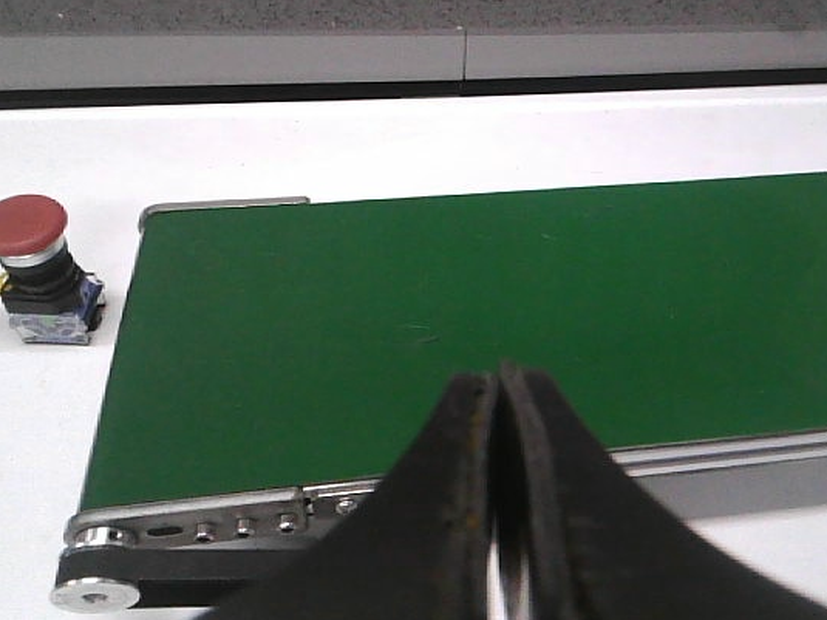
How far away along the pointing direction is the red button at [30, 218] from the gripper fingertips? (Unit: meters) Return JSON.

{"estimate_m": 0.243}

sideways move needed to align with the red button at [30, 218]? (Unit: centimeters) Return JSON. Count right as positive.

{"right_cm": -20.9}

